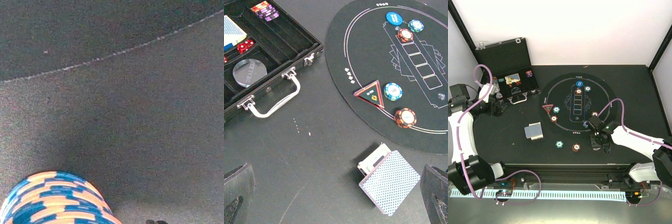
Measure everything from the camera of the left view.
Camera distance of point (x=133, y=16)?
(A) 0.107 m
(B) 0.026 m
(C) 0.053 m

A

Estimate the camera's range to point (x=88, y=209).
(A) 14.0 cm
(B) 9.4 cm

B

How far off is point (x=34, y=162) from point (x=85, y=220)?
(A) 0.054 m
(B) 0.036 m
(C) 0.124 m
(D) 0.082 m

B

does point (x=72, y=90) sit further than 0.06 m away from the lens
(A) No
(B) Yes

B

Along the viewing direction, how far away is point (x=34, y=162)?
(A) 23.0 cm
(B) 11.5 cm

B

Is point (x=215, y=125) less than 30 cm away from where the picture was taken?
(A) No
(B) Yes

B

